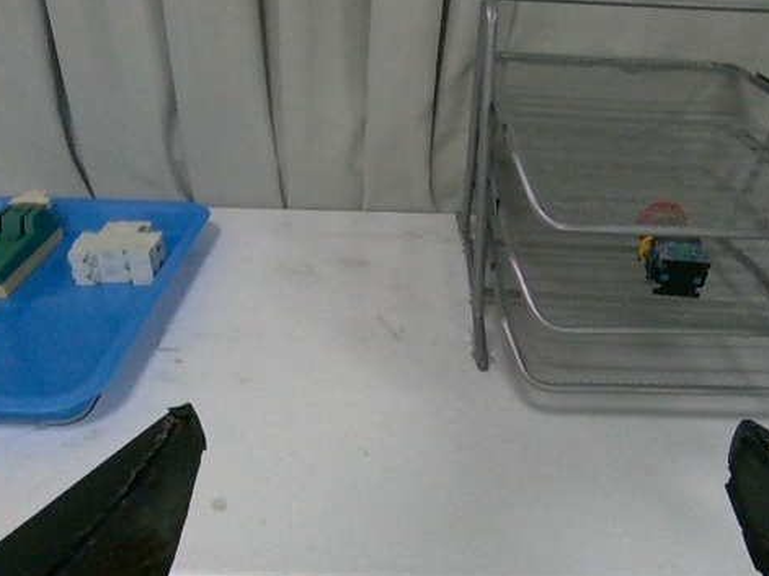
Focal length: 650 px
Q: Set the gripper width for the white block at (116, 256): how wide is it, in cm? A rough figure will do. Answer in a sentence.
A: The span of the white block at (116, 256) from edge to edge is 8 cm.
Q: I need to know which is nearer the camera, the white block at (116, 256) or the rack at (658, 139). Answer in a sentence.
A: Out of the white block at (116, 256) and the rack at (658, 139), closest to the camera is the white block.
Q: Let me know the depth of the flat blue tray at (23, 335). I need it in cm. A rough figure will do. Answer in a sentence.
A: The distance between the lens and the flat blue tray at (23, 335) is 54 cm.
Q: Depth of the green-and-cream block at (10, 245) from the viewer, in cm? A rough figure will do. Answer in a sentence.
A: The depth of the green-and-cream block at (10, 245) is 61 cm.
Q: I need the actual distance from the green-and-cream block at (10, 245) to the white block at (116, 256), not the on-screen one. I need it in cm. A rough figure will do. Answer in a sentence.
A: The actual distance between the green-and-cream block at (10, 245) and the white block at (116, 256) is close to 12 cm.
